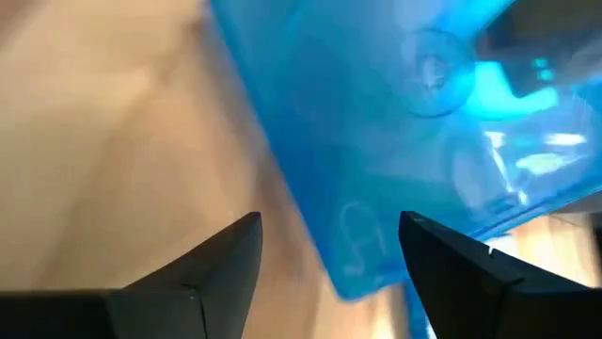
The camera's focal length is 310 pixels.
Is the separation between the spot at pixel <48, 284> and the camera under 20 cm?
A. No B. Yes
B
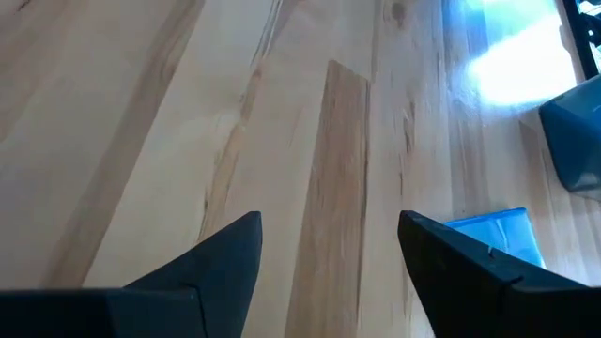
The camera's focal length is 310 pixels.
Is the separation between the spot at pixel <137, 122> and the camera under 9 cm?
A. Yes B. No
B
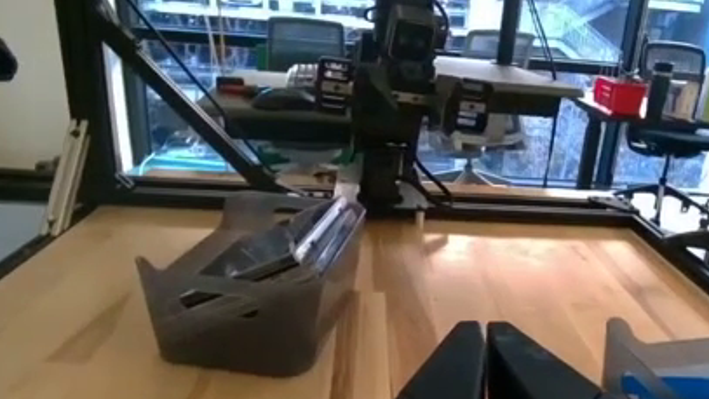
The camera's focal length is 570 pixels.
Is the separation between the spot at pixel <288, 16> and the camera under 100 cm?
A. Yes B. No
B
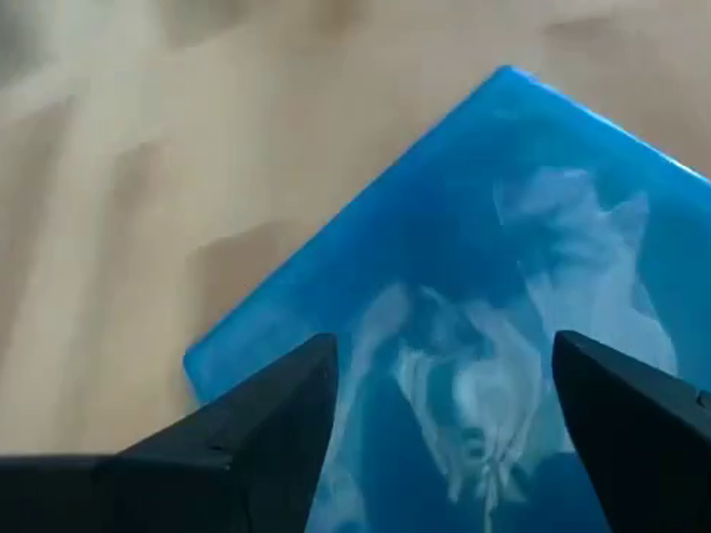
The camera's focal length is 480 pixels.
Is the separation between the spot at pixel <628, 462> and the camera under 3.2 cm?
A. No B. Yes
A
